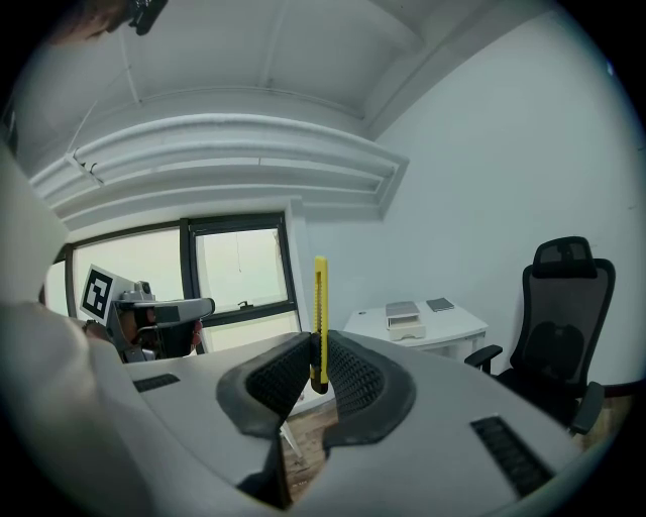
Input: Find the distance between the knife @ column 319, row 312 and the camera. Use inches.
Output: That's 4.3 in.
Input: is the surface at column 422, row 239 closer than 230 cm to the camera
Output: Yes
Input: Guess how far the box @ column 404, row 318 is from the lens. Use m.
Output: 0.795 m or so.
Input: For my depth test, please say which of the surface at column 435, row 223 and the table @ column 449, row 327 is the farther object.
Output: My answer is the surface at column 435, row 223.
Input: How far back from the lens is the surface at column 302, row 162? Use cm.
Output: 114.8 cm, roughly.
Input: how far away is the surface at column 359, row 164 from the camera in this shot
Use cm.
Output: The camera is 121.2 cm from the surface at column 359, row 164.
